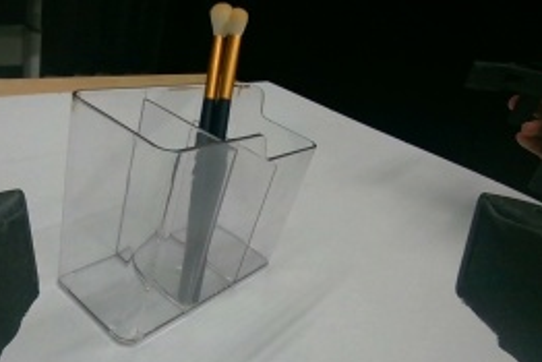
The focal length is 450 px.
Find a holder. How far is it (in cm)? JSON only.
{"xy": [181, 199], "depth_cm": 17.8}
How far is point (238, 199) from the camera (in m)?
0.21
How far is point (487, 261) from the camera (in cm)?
8.1
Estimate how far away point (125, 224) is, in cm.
18.5
